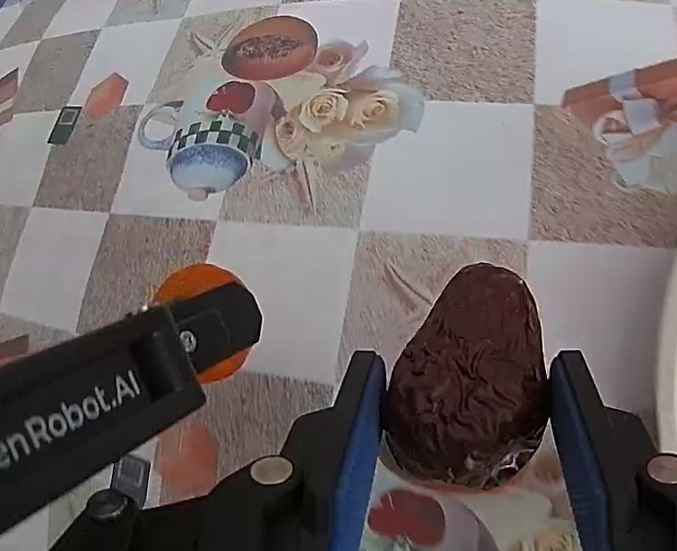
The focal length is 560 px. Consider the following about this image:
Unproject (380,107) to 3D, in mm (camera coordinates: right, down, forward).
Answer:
(17, -73, 234)

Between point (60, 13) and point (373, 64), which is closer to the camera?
point (373, 64)

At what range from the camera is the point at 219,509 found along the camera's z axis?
0.251 ft

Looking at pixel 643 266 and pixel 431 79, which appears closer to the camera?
pixel 643 266

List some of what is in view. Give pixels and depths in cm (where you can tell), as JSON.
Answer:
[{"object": "dark wrinkled avocado", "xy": [469, 390], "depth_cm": 11.2}, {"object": "mandarin", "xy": [196, 284]}]

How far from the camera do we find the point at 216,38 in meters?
0.28

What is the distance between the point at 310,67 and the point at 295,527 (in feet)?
0.73

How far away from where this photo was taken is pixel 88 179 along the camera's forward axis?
27.4 centimetres

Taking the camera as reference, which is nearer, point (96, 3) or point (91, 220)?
point (91, 220)

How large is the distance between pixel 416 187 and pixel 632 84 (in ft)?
0.34

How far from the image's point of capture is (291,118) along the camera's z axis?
246 millimetres

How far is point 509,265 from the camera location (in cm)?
19.7

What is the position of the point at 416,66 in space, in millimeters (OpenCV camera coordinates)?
(33, -94, 236)

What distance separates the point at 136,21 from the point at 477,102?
0.22 metres

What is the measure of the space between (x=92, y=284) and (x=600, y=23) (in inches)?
10.51

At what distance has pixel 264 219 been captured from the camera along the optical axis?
23.4cm

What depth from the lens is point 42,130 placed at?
0.982 ft

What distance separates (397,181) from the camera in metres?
0.22
